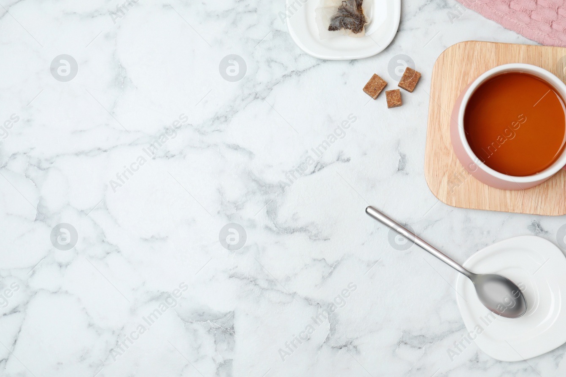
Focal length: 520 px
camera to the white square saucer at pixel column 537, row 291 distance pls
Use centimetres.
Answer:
42.2 cm.
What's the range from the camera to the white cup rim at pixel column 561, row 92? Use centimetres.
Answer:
36.9 cm.
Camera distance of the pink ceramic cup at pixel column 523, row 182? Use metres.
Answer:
0.363 m.
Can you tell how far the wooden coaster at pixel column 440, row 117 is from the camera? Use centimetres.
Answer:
41.6 cm.
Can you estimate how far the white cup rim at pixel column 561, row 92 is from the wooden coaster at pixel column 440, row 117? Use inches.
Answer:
3.5 in.
